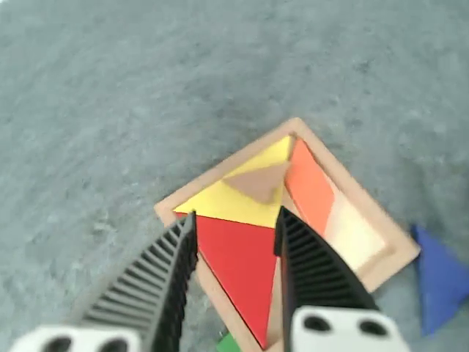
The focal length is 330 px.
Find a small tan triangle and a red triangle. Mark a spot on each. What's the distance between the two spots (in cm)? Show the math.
Small tan triangle: pixel (258, 183), depth ≈ 22.6 cm
Red triangle: pixel (237, 249), depth ≈ 21.0 cm
Offset in the image plane ≈ 4.4 cm
Depth offset = 22.6 - 21.0 = 1.6 cm
Total distance = sqrt(offset in the image plane^2 + depth offset^2) = sqrt(4.4^2 + 1.6^2) = 4.7 cm
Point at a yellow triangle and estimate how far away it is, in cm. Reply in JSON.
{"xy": [220, 202], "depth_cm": 22.2}
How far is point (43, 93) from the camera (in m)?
0.271
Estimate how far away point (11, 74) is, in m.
0.279
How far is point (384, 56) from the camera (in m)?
0.263
